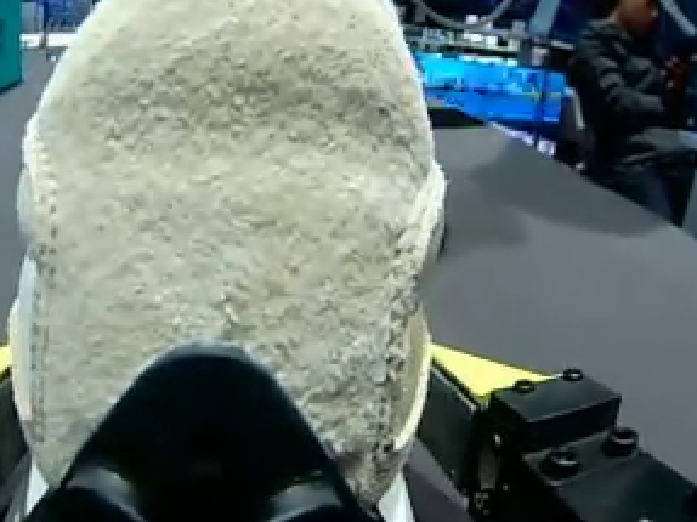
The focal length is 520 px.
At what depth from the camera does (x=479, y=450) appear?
8.5cm

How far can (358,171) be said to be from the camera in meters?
0.061

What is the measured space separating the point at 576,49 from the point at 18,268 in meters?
1.751

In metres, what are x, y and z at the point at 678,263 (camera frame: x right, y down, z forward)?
(0.211, 0.012, 0.278)

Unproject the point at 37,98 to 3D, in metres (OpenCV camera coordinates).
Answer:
(-0.359, -0.181, 0.496)

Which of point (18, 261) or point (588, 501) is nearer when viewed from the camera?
point (588, 501)

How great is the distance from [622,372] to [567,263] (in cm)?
9.7

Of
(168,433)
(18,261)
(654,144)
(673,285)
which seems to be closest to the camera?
(168,433)

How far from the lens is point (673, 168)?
1.268m

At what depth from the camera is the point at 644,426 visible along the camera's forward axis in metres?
0.155

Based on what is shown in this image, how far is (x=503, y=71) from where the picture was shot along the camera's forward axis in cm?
246.0

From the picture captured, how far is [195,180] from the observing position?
2.19 inches

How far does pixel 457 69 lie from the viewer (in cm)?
243.9

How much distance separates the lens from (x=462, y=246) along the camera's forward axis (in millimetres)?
275

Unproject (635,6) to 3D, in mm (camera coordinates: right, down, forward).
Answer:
(1025, -788, 1400)

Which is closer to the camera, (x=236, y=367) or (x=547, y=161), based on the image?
(x=236, y=367)

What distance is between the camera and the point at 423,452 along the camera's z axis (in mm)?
142

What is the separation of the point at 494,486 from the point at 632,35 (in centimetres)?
184.1

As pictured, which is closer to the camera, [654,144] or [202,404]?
[202,404]

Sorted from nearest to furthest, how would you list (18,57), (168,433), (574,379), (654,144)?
(168,433), (574,379), (18,57), (654,144)

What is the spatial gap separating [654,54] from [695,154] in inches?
17.97
